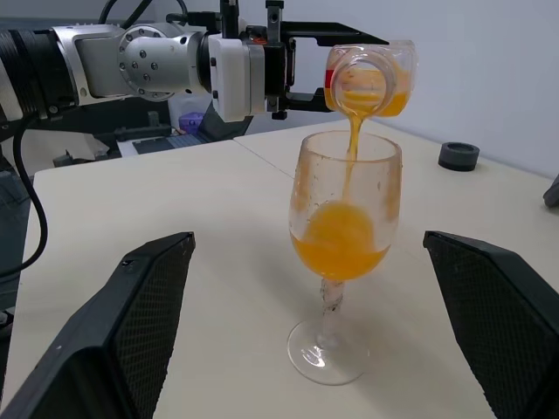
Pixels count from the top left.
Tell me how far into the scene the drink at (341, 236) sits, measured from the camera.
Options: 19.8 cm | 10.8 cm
19.8 cm
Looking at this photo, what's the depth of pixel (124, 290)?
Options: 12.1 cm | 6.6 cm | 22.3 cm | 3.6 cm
6.6 cm
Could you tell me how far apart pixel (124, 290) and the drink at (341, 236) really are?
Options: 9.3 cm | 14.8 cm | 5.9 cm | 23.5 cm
14.8 cm
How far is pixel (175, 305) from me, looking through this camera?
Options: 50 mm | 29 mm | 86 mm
86 mm
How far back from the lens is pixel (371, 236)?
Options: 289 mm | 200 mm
200 mm
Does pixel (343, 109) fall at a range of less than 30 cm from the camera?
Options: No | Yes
Yes
